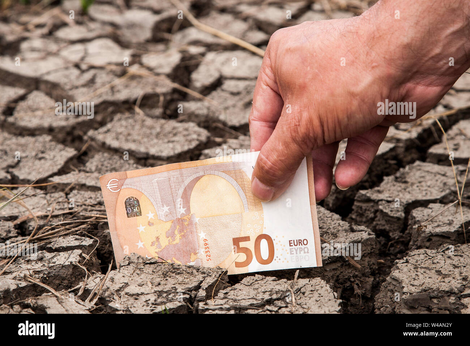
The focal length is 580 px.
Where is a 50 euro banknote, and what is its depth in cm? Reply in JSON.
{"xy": [212, 215], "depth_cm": 38.4}
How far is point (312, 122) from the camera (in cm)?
33.9
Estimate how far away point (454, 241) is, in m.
0.388
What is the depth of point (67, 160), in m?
0.482
